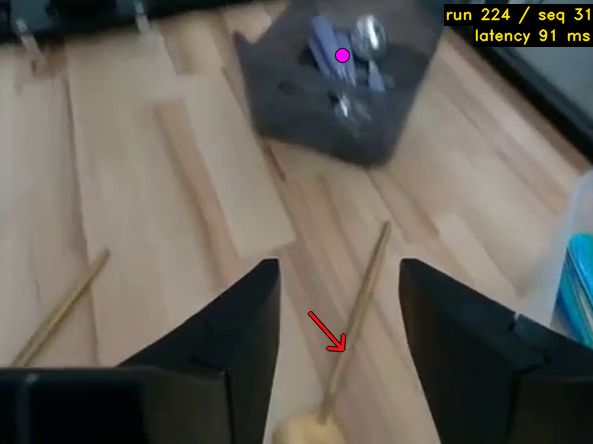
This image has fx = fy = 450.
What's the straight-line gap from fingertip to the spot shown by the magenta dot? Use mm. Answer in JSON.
{"value_mm": 350}
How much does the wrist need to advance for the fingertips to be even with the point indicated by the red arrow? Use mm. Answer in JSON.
{"value_mm": 117}
